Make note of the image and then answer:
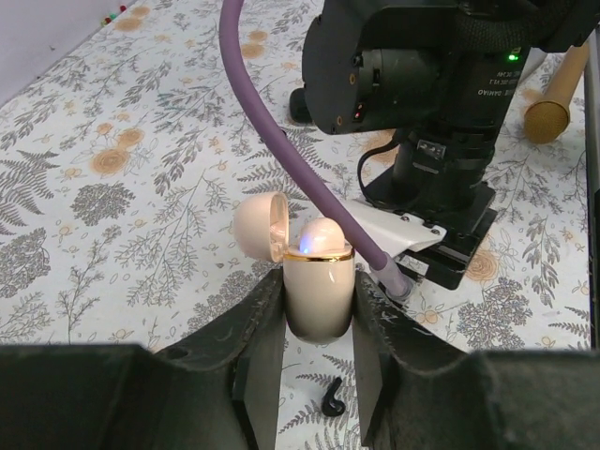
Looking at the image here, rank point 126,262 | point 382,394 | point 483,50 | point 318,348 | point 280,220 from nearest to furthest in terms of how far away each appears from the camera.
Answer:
1. point 382,394
2. point 280,220
3. point 483,50
4. point 318,348
5. point 126,262

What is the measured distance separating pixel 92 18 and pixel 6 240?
40.8cm

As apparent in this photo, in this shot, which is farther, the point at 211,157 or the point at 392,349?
the point at 211,157

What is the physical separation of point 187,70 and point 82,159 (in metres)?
0.19

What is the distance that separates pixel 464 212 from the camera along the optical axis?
254 millimetres

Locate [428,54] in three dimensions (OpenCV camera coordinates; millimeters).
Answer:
(60, -79, 183)

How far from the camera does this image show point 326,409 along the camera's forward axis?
11.98 inches

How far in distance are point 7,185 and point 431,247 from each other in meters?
0.45

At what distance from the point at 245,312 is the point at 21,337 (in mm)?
344

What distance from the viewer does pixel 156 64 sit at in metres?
0.58

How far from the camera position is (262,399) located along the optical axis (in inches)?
3.69

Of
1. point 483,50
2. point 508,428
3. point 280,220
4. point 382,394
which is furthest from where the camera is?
point 483,50

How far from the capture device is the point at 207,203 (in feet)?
1.42

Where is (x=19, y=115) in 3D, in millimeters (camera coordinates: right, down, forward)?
(-345, -135, 516)

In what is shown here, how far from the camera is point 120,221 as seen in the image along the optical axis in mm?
421

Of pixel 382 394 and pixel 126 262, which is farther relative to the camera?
pixel 126 262

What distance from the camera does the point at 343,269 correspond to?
4.66 inches

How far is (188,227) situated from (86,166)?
152mm

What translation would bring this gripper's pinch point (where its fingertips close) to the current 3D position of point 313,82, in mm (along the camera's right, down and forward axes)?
(0, -91, 53)

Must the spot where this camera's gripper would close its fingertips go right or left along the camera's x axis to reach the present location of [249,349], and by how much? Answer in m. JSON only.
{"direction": "left", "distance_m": 0.017}

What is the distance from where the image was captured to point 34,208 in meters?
0.43

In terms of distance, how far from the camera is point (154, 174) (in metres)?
0.46

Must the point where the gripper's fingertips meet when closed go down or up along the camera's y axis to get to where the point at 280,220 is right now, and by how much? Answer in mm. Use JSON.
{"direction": "up", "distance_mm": 22}

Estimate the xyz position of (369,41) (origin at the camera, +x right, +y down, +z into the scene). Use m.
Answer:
(0.029, -0.076, 0.167)

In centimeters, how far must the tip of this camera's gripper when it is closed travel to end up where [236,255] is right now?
25.6

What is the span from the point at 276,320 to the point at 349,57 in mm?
118

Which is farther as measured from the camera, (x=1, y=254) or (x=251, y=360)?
(x=1, y=254)
